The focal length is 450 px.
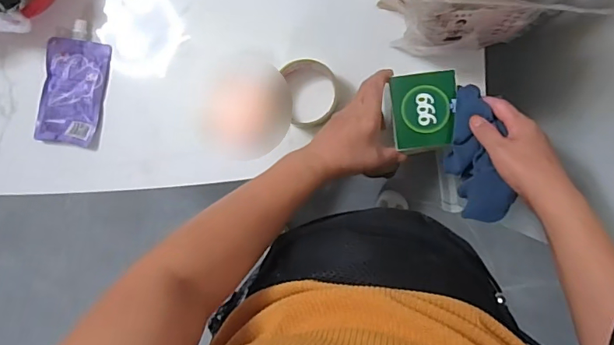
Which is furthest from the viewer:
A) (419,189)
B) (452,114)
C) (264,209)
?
(419,189)

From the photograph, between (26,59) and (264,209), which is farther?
(26,59)

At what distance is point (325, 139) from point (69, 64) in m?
0.39

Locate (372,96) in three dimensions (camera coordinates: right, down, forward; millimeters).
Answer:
(72, -85, 502)

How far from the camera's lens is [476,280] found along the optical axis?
414 millimetres

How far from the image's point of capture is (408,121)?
0.52 meters

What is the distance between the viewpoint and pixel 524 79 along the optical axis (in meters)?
0.59

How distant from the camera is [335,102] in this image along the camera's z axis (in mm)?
570

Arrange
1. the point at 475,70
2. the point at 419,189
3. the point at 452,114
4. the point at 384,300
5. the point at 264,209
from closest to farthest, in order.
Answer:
the point at 384,300 < the point at 264,209 < the point at 452,114 < the point at 475,70 < the point at 419,189

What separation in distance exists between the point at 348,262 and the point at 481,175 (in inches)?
7.36

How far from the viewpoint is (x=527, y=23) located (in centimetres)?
48.0

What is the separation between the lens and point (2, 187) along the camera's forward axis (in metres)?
0.64

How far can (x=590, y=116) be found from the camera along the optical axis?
0.53m

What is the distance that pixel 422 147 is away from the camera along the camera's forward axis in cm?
52.8

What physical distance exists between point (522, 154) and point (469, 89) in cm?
10.7

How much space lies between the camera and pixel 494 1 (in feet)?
1.43

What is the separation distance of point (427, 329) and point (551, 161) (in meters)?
0.21

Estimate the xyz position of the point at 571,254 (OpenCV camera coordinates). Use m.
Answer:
(0.227, 0.069, 0.407)

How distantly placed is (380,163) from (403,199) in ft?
2.81

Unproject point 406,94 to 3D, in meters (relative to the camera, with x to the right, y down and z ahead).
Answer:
(0.114, -0.091, 0.518)

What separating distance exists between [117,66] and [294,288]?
414 mm

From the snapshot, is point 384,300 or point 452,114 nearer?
point 384,300
